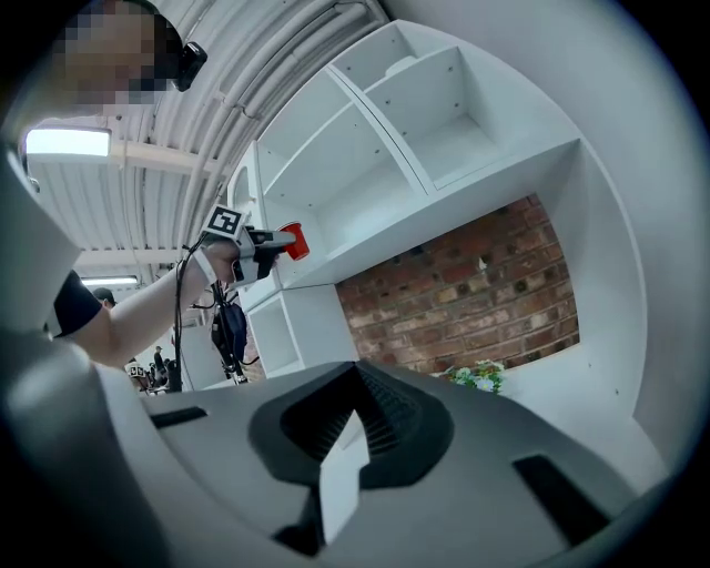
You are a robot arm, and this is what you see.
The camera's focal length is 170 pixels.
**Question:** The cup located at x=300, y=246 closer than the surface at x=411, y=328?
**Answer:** yes

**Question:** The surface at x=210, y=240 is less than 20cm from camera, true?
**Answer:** no

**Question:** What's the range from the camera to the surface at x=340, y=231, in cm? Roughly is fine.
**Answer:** Looks like 61cm.

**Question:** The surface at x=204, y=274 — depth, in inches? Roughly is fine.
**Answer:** That's 9in.

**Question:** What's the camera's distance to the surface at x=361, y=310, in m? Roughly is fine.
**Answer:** Close to 0.67m.

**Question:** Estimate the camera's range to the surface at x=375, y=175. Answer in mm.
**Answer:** About 515mm from the camera.

